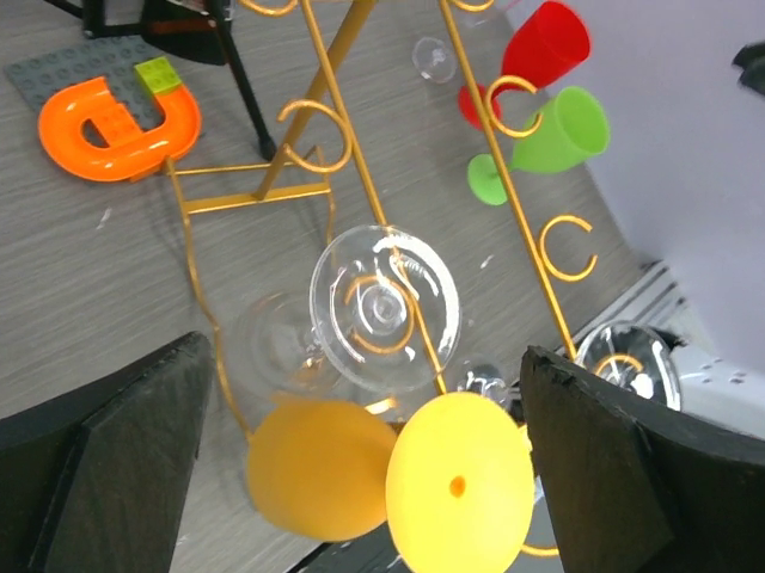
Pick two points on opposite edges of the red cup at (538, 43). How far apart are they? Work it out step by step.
Physical size ≈ 7.6 cm
Edges: (522, 26), (567, 72)
Size in pixels = √((567 − 522)² + (72 − 26)²) = 64 px
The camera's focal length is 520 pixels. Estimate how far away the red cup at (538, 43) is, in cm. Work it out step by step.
Depth = focal length × physical size ÷ size in pixels = 520 × 7.6 ÷ 64 = 61.8 cm
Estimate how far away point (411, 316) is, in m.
0.219
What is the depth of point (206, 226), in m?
0.523
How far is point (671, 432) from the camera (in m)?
0.080
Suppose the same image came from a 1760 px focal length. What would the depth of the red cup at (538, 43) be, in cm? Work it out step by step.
Depth = focal length × physical size ÷ size in pixels = 1760 × 7.6 ÷ 64 = 209.0 cm
